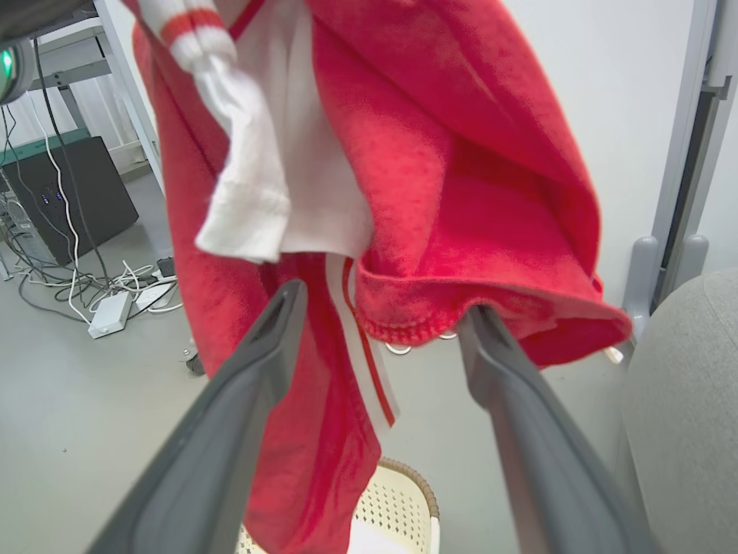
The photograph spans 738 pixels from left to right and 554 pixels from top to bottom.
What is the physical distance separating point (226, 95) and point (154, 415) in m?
0.941

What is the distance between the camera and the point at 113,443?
788 mm

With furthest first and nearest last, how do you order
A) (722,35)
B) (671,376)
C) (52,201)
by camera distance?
1. (52,201)
2. (722,35)
3. (671,376)

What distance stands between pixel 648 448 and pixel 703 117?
508mm

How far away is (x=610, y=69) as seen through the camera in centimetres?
53.6

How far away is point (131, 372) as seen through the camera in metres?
0.979

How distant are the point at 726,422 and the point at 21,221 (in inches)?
84.68

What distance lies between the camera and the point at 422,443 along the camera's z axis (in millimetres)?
667

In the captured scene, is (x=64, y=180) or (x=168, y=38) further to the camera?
(x=64, y=180)

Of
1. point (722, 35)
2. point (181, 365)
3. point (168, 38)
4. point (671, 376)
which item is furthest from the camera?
point (181, 365)

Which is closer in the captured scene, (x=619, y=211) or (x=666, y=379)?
(x=666, y=379)

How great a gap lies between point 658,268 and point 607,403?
278 millimetres

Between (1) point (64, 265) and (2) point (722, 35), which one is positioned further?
(1) point (64, 265)

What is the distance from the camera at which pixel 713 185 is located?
585 millimetres

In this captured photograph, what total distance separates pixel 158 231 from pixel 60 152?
0.493 meters

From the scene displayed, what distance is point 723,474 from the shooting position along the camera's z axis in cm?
26.7

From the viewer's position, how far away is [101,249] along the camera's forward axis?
69.47 inches

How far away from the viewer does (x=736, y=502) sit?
0.246 metres

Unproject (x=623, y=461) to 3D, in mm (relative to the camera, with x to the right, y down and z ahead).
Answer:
(406, 294, 569)

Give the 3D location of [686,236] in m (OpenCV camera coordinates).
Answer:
(0.577, -0.074, 0.641)

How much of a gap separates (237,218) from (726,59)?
0.749 meters

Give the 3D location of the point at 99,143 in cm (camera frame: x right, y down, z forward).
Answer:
(-129.9, -64.5, 181.0)

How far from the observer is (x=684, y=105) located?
0.536 meters
